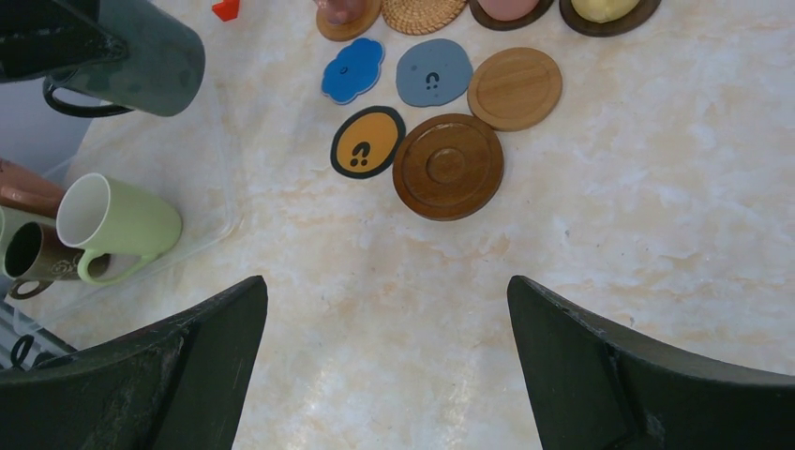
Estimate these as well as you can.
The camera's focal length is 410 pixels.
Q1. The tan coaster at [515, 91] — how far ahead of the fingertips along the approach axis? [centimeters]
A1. I'd say 27.5cm.

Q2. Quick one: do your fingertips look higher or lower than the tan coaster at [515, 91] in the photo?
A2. The fingertips are lower in the photo.

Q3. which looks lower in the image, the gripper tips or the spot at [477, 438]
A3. In the image, the spot at [477, 438] appears lower than the gripper tips.

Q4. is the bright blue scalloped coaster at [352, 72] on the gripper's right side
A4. no

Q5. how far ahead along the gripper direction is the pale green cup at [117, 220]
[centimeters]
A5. Around 19.7cm forward.

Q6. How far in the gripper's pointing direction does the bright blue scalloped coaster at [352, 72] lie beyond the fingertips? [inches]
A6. Approximately 14.5in.

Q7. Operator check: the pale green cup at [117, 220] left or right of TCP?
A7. Easy: left.

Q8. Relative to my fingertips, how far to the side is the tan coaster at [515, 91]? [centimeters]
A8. Probably 11.9cm to the right.

